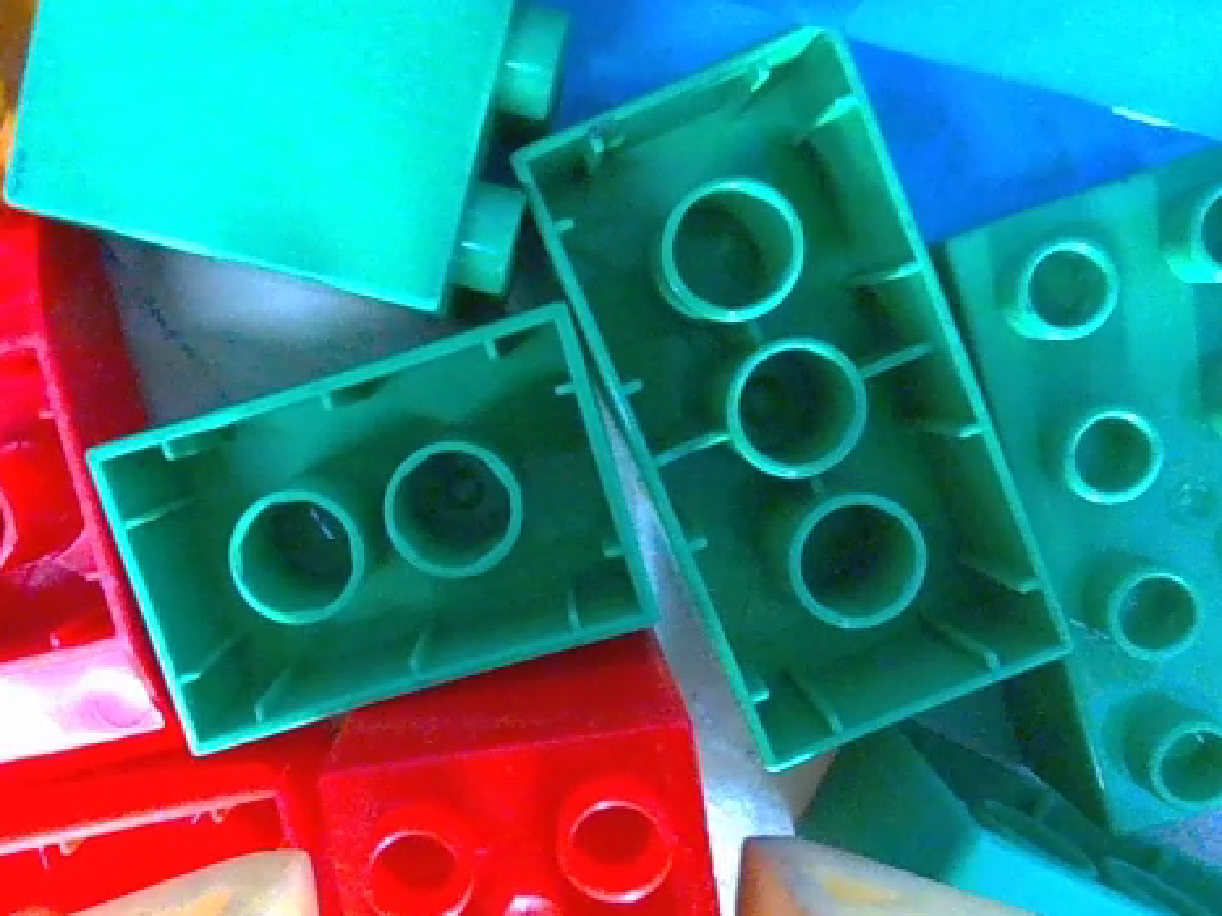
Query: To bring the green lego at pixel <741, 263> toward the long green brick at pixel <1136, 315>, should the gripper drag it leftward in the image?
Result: no
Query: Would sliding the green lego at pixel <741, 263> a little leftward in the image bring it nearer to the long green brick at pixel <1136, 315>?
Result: no
